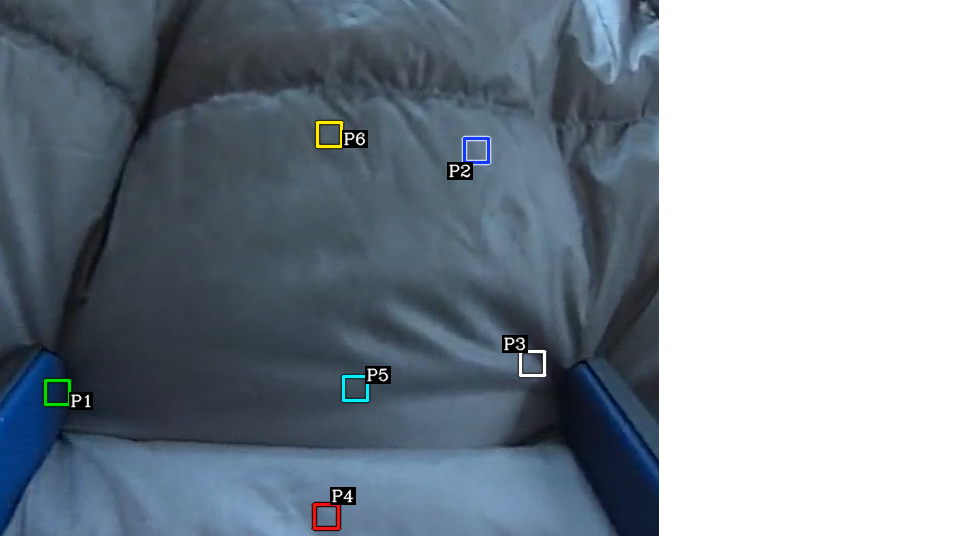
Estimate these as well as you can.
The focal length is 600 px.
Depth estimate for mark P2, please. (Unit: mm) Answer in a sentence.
The depth is 99 millimeters.
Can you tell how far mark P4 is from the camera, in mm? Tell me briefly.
Roughly 82 millimeters from the viewpoint.
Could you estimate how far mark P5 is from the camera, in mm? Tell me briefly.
About 92 millimeters from the camera.
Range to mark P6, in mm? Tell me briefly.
Looks like 95 millimeters.
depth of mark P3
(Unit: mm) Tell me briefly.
Approximately 100 millimeters.
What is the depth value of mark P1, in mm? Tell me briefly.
Close to 92 millimeters.
